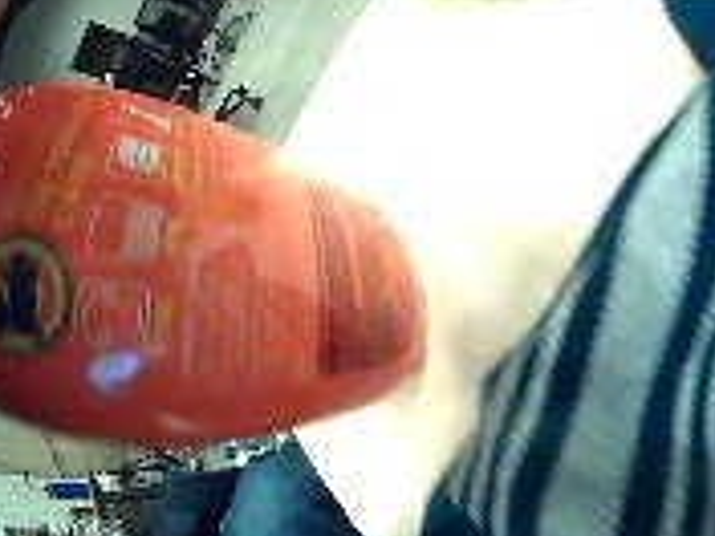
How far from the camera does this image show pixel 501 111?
103 mm

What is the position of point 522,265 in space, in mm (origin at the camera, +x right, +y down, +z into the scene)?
(52, 0, 90)

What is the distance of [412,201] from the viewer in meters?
0.130

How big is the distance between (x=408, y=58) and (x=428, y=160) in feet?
0.228

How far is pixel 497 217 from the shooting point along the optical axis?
0.100 meters

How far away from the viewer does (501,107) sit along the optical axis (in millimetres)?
103

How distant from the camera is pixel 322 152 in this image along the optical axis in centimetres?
18.4

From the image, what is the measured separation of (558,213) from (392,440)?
0.107 meters

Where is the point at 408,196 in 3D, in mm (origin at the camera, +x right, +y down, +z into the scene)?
(22, -31, 132)

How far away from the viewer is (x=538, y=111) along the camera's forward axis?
3.61 inches

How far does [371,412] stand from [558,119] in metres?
0.138

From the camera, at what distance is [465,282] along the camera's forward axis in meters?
0.105

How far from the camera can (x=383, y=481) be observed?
116mm

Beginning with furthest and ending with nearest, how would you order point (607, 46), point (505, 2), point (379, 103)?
1. point (379, 103)
2. point (505, 2)
3. point (607, 46)

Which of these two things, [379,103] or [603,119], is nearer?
[603,119]

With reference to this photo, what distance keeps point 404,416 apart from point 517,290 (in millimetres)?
67

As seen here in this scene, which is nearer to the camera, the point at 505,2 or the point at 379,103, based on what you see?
the point at 505,2

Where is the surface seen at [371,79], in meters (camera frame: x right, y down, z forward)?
(0.007, -0.112, 0.162)

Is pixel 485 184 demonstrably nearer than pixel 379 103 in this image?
Yes

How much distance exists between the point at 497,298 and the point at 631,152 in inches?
2.48

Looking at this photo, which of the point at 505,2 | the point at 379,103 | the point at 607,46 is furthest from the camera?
the point at 379,103

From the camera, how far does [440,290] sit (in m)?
0.113
